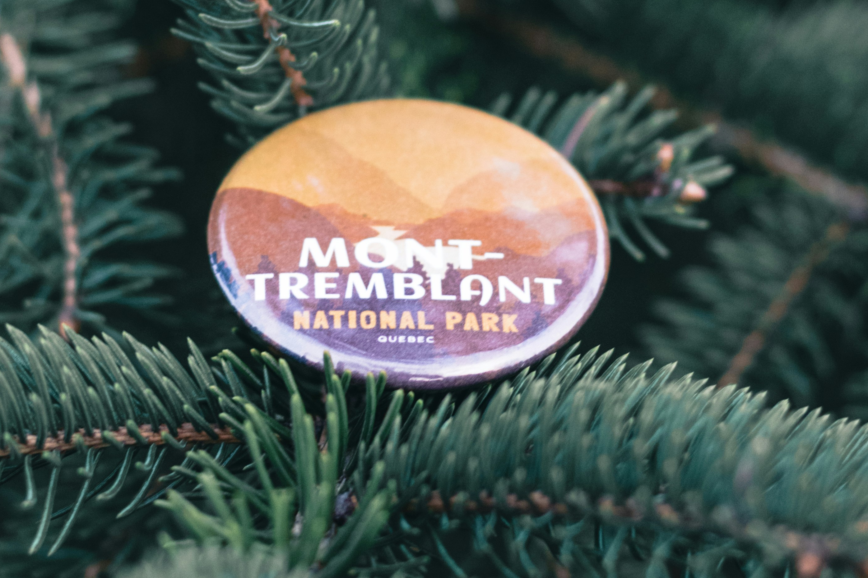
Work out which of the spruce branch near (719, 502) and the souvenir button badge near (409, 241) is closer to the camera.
That's the spruce branch.
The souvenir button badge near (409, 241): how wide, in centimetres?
Close to 6.0 centimetres.
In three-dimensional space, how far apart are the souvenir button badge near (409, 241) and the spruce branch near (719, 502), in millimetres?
About 62 millimetres, straight-line.
